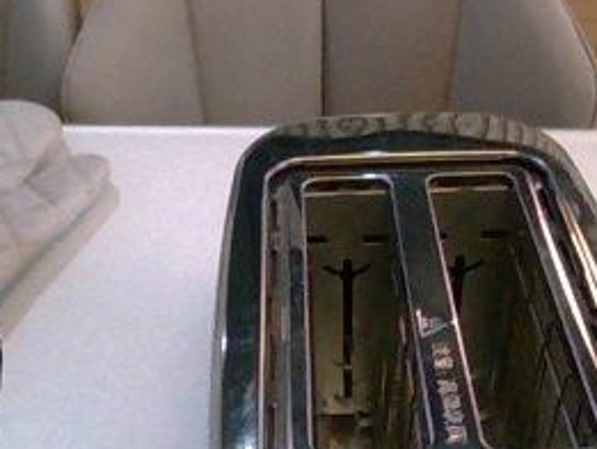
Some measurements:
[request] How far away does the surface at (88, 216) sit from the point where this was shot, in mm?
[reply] Roughly 673 millimetres.
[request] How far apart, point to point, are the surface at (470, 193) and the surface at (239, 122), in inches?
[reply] About 20.9 inches.
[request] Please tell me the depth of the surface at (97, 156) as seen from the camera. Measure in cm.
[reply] I'd estimate 70.1 centimetres.
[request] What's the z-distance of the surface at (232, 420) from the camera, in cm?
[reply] The depth is 28.8 centimetres.
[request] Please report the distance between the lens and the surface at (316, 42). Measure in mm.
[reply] Somewhere near 897 millimetres.
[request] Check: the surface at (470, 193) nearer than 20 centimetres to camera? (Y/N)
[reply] N
